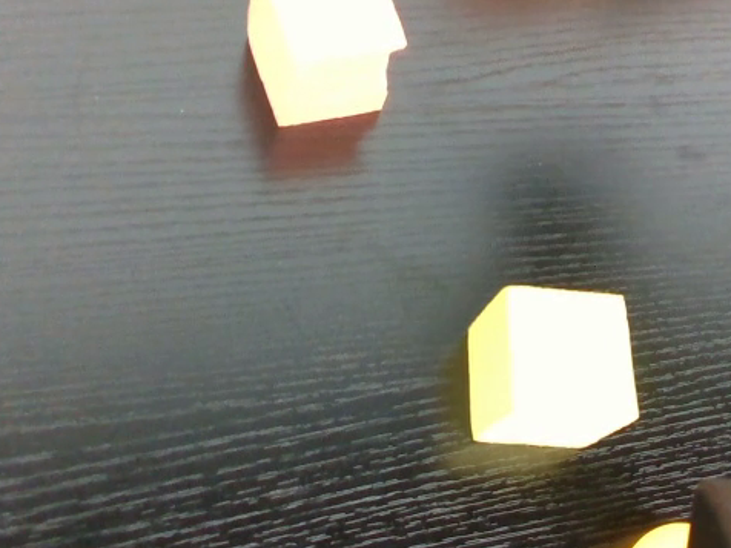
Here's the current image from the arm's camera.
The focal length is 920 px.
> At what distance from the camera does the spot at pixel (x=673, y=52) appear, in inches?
14.4 inches.
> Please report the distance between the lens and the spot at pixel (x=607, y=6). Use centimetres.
36.8 centimetres.
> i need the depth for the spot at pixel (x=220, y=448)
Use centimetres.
26.1 centimetres.
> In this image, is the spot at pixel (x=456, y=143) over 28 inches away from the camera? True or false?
False.
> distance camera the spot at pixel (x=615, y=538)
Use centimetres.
27.2 centimetres.
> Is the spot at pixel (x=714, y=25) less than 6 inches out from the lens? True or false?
False.
